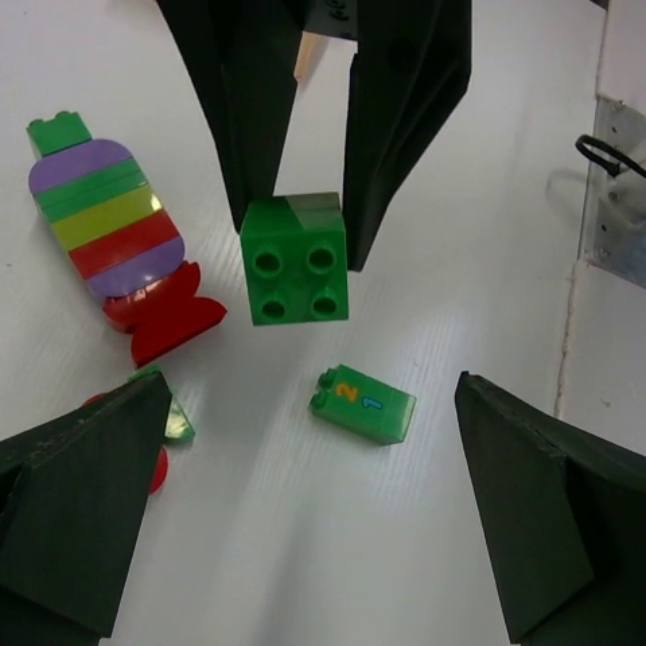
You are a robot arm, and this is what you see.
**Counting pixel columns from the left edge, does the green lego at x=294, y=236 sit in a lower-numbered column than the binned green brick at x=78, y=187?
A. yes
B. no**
B.

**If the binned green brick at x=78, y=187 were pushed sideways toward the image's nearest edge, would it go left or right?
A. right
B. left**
B.

